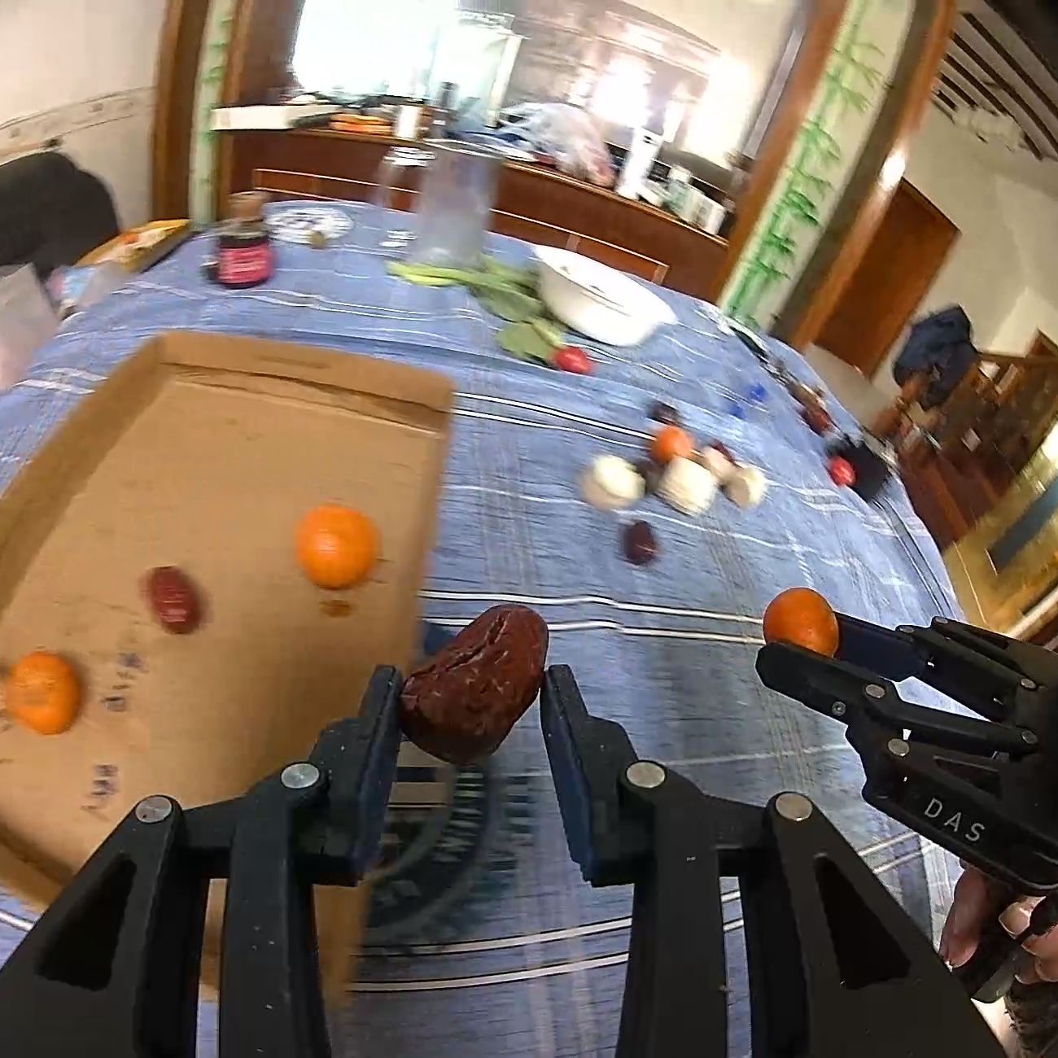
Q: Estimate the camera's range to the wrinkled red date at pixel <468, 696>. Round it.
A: 4 inches
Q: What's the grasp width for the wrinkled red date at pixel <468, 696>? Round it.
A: 1 inch
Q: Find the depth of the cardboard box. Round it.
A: 10 inches
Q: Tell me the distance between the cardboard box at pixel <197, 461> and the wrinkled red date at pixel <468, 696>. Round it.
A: 9 inches
